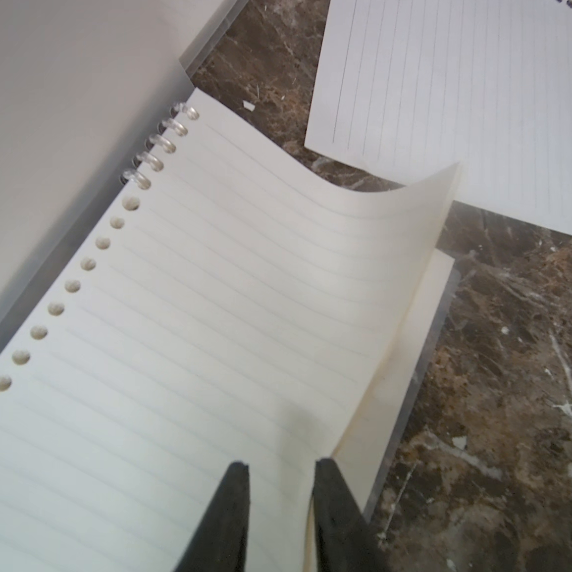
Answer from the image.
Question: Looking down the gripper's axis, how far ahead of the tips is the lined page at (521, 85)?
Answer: 17.8 centimeters

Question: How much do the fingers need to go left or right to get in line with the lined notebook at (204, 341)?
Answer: 3.2 centimeters left

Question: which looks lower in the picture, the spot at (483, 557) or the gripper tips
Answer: the spot at (483, 557)

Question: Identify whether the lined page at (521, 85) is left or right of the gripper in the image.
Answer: right

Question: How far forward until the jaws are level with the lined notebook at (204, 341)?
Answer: 5.1 centimeters

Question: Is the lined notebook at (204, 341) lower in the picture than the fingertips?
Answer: no

